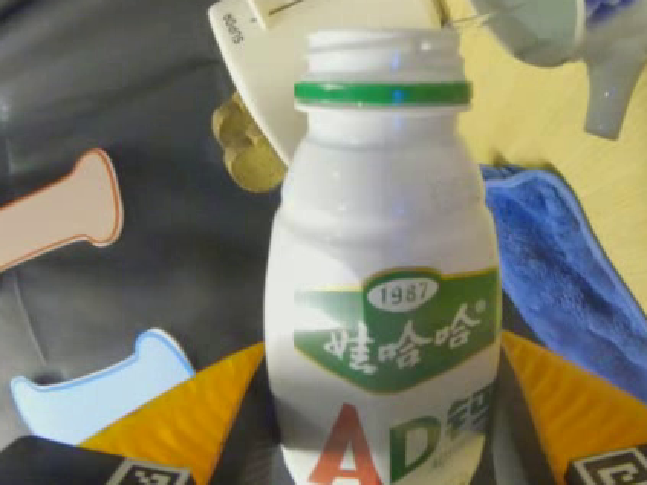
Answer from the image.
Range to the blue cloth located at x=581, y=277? roughly 32.8 cm
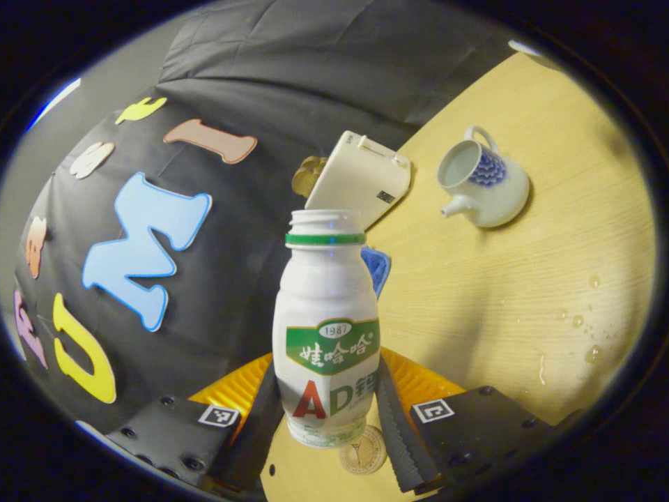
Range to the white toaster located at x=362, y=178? roughly 40.0 cm
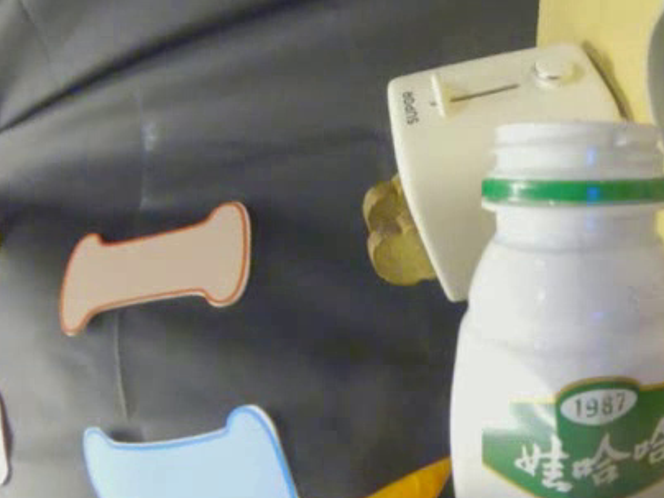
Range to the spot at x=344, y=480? roughly 48.8 cm
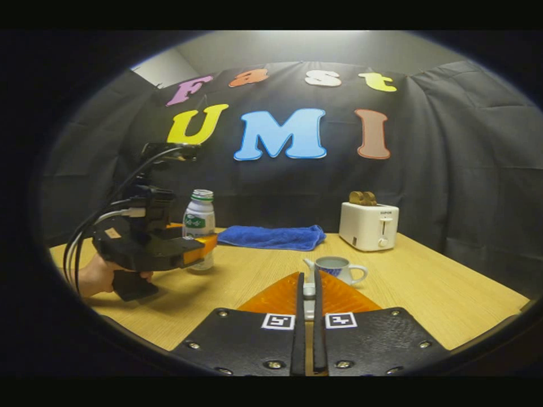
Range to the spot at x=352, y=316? roughly 5.6 cm
